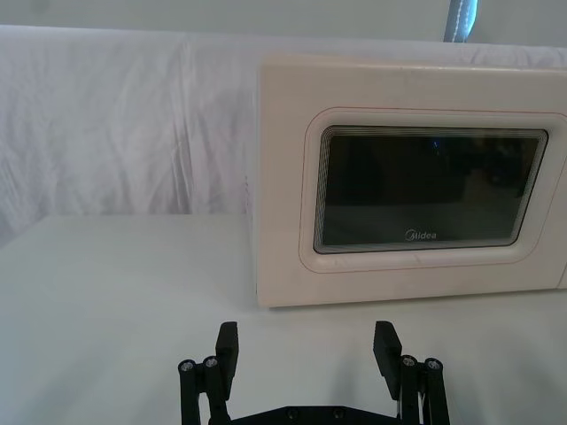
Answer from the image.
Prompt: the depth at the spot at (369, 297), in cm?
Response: 37.3

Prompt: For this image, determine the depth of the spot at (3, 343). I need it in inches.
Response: 12.6

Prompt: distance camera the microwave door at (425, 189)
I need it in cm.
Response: 34.2

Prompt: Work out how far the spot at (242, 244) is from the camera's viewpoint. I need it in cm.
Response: 52.0

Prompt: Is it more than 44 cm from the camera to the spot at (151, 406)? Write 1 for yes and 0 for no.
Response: 0

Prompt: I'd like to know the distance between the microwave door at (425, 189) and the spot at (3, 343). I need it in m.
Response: 0.422

